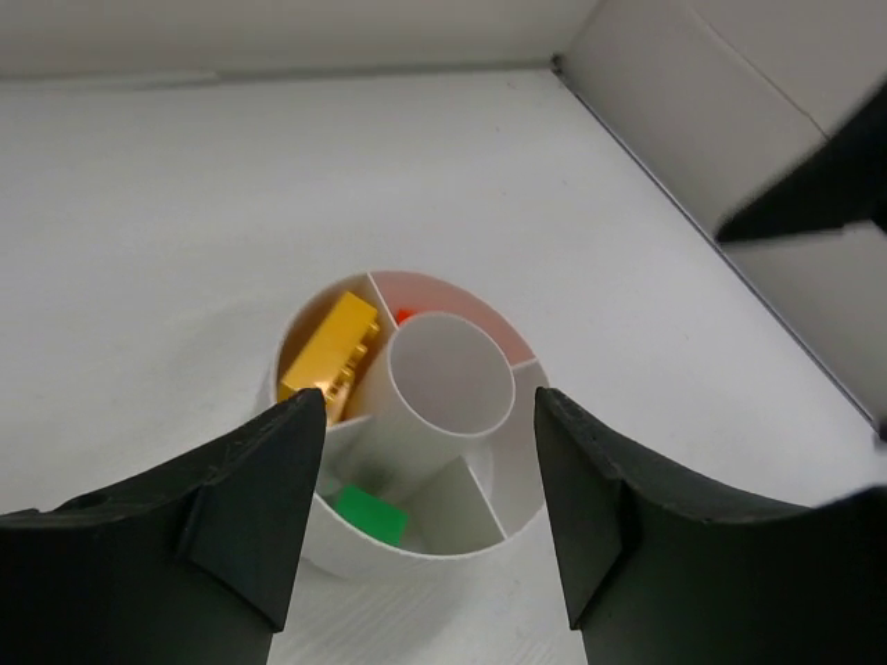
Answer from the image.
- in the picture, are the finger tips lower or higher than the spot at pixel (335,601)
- The finger tips are higher in the picture.
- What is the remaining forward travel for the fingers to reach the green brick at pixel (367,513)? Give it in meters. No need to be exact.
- The green brick at pixel (367,513): 0.01 m.
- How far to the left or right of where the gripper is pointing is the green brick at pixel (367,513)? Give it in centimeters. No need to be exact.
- About 3 cm left, I think.
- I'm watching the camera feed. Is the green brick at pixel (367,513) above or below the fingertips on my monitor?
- The green brick at pixel (367,513) appears below the fingertips in the 2D image.
